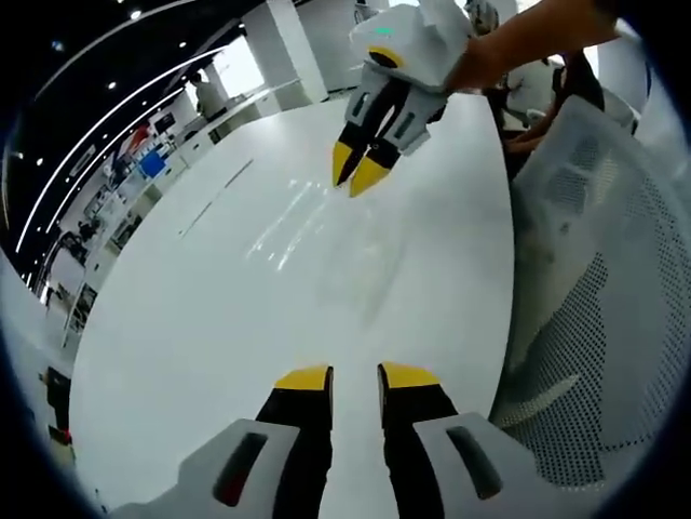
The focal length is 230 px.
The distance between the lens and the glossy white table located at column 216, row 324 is 24 centimetres.
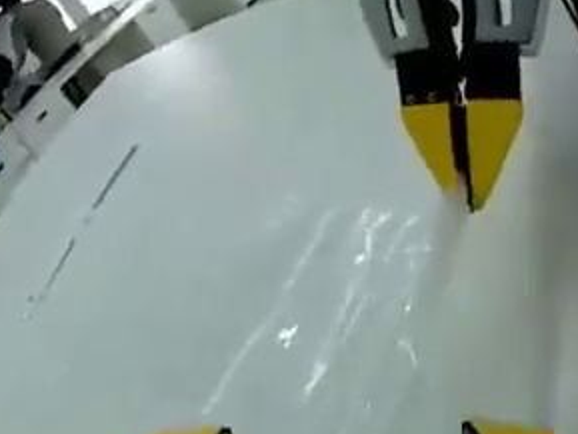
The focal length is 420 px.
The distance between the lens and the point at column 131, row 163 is 58 centimetres.
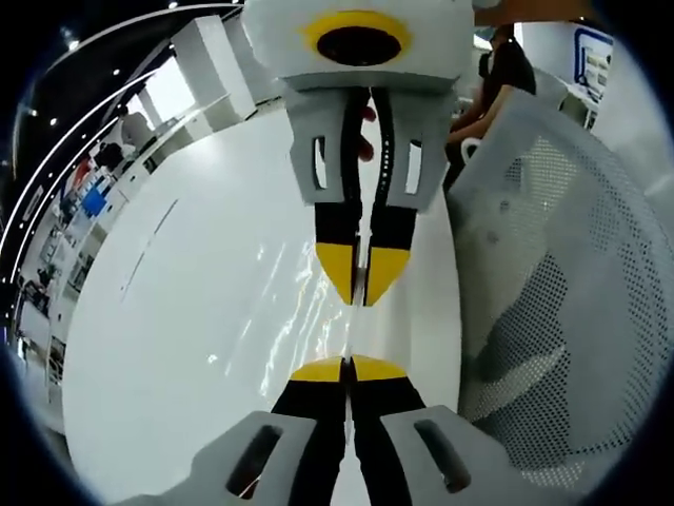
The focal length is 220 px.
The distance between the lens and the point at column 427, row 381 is 15 centimetres.
